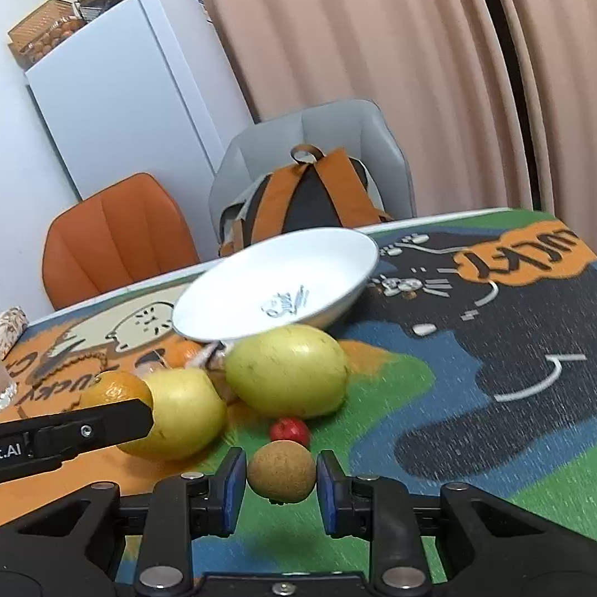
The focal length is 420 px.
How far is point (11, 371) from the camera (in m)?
0.575
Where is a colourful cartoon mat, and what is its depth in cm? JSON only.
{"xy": [550, 382], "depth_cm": 22.2}
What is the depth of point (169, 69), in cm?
91.0
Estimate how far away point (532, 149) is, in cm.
119.9
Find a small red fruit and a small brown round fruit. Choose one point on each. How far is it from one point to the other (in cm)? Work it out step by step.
Small red fruit: at (290, 429), depth ≈ 24.5 cm
Small brown round fruit: at (280, 470), depth ≈ 13.3 cm
Offset in the image plane ≈ 0.8 cm
Depth offset = 24.5 − 13.3 = 11.2 cm
Total distance = √(offset in the image plane² + depth offset²) = √(0.8² + 11.2²) = 11.2 cm
